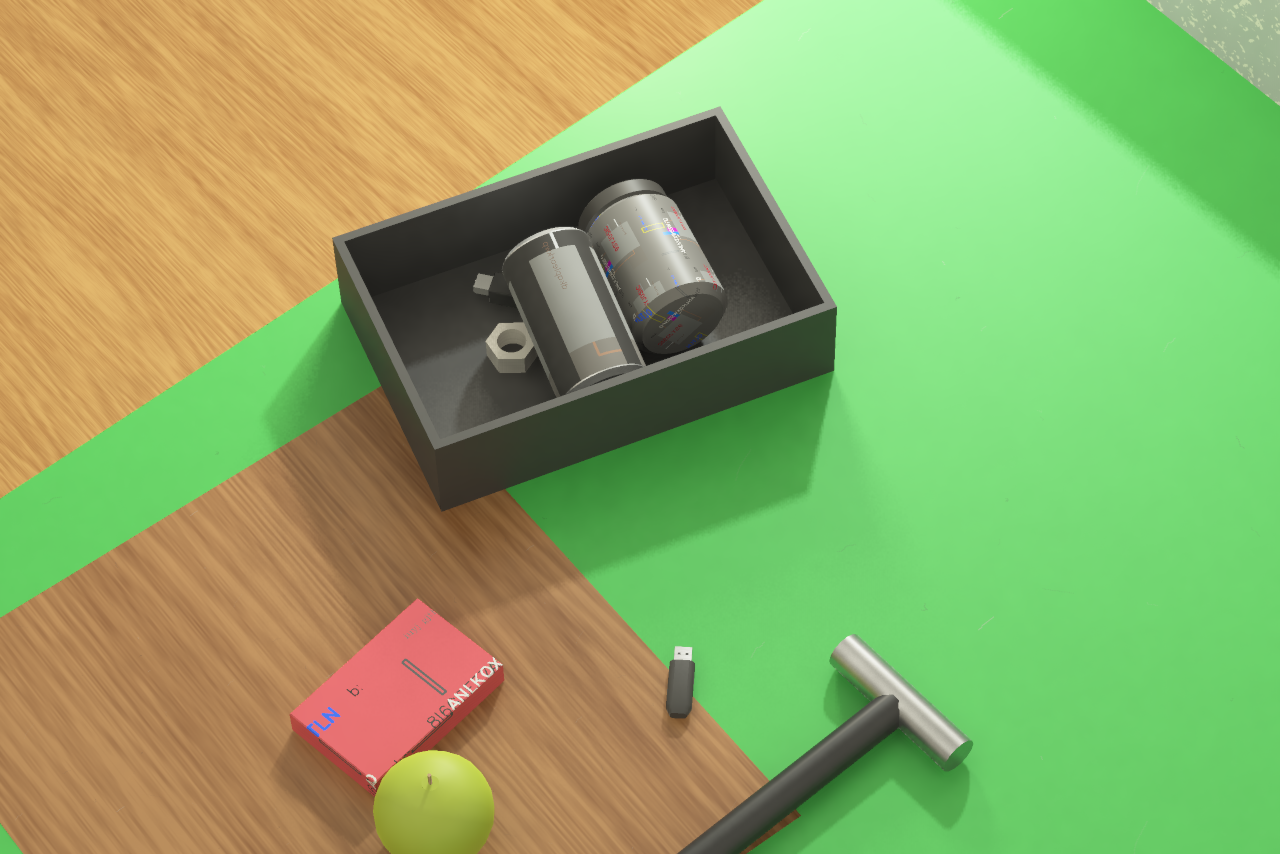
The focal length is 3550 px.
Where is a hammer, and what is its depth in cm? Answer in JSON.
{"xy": [841, 748], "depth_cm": 231.9}
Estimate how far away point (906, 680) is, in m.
2.353
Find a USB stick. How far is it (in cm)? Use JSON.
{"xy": [680, 683], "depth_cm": 236.6}
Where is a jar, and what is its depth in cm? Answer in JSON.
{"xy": [653, 266], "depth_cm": 248.7}
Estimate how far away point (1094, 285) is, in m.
2.567
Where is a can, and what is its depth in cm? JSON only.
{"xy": [570, 310], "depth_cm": 246.5}
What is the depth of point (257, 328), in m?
3.520
